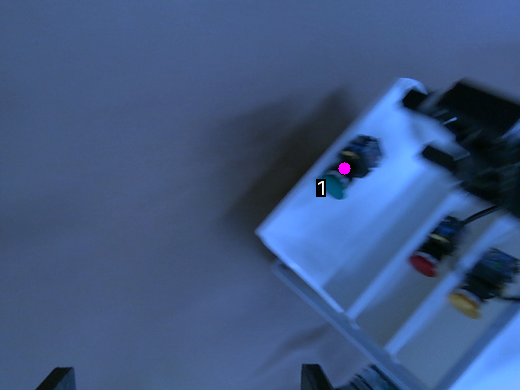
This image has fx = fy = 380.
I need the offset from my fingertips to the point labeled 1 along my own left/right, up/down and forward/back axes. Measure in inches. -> right by 6.5 inches; up by 4.3 inches; forward by 12.0 inches
